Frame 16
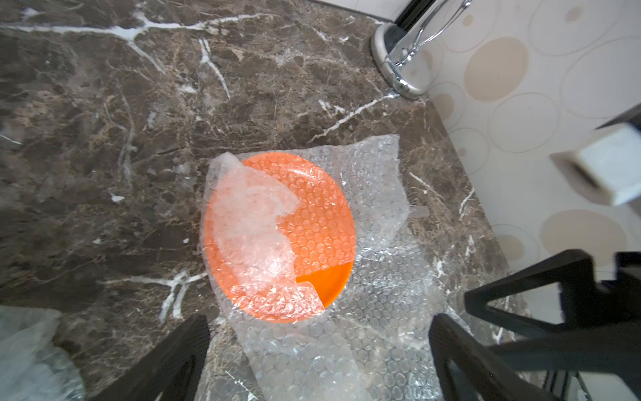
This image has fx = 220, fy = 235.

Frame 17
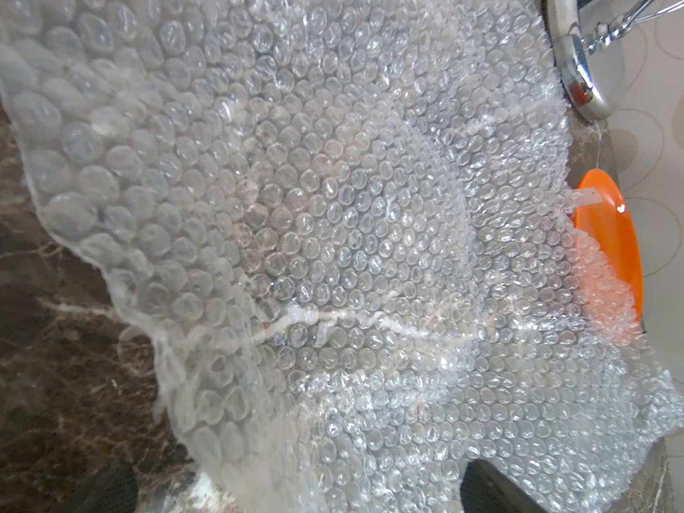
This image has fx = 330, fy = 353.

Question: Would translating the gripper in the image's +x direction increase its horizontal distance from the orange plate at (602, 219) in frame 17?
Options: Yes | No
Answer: No

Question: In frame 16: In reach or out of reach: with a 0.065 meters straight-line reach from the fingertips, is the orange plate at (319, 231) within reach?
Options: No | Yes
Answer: No

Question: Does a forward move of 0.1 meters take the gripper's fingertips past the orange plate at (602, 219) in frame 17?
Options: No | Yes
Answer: No

